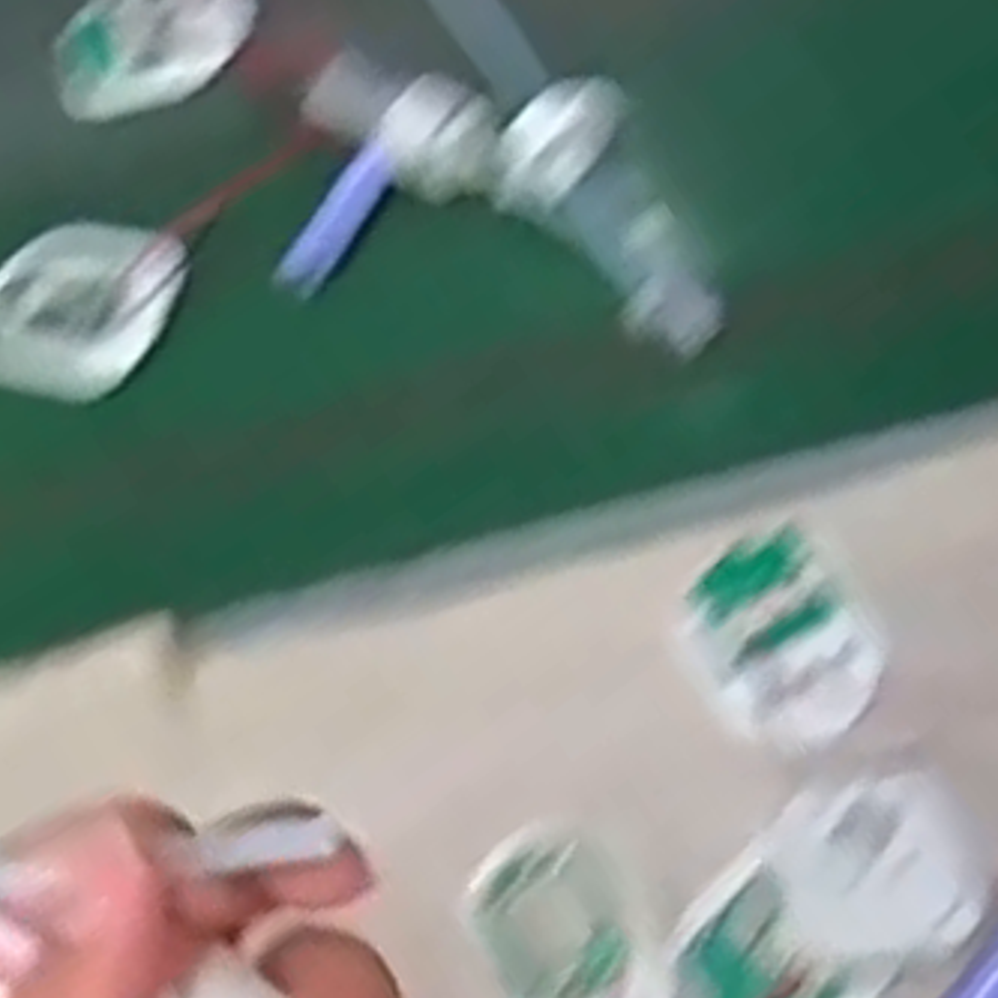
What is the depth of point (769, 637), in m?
0.486
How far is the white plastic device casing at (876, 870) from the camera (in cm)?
45.3
